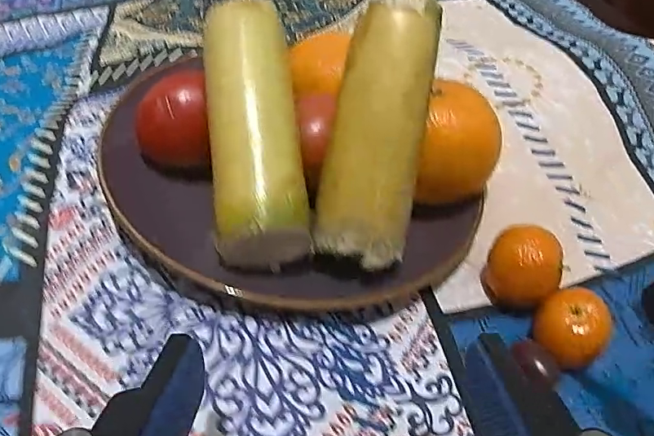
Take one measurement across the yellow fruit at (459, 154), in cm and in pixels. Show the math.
True size ≈ 5.7 cm
Edge pixels: (451, 203), (472, 87)
Apparent size = √((472 - 451)² + (203 - 87)²) = 118 px
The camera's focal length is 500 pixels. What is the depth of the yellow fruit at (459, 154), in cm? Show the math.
Distance from the camera = focal length × true size / apparent size = 500 × 5.7 / 118 = 24.2 cm
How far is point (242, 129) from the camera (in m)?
0.188
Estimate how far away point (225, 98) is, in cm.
19.1
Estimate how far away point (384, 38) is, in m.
0.188
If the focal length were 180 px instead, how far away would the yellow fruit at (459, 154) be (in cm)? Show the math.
Distance from the camera = focal length × true size / apparent size = 180 × 5.7 / 118 = 8.7 cm
